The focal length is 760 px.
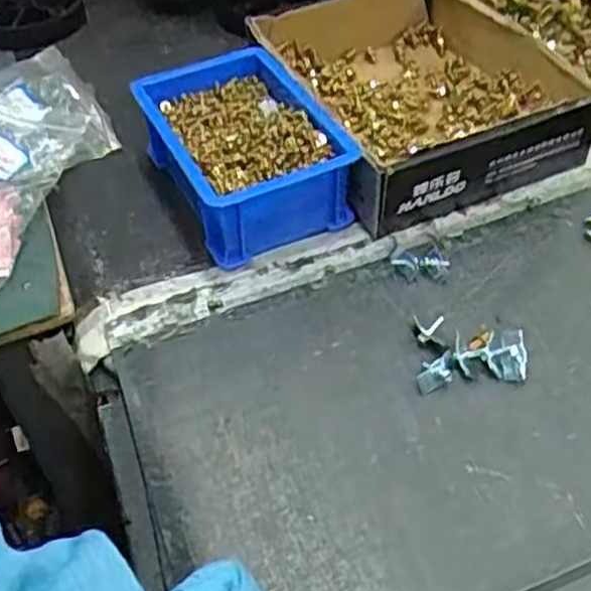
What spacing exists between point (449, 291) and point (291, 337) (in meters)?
0.096

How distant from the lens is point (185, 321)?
0.412 m

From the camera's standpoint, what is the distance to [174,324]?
1.345ft

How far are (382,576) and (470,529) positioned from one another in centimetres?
4.5

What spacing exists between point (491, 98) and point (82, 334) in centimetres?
33.6

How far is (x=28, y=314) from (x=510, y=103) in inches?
14.14

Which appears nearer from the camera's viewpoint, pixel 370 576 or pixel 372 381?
pixel 370 576

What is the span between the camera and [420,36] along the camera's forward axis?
24.08 inches

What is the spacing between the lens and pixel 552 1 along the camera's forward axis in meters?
0.630

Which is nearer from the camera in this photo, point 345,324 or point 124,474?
point 124,474

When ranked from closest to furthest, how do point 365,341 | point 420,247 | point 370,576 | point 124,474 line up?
point 370,576 < point 124,474 < point 365,341 < point 420,247

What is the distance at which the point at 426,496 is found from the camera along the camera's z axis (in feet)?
1.123

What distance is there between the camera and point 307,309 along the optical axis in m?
0.421

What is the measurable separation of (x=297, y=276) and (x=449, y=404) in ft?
0.384

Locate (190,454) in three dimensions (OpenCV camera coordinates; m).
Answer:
(-0.049, 0.074, 0.354)

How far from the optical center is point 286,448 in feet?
1.178

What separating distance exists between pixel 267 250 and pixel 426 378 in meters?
0.128

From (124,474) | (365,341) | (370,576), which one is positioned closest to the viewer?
(370,576)

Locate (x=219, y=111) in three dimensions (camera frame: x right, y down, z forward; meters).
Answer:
(-0.049, -0.120, 0.487)

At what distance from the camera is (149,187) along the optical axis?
490mm

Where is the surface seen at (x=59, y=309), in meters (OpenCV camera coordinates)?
(-0.132, 0.008, 0.424)

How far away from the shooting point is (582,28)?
23.73 inches

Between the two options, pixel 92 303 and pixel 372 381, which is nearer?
pixel 372 381
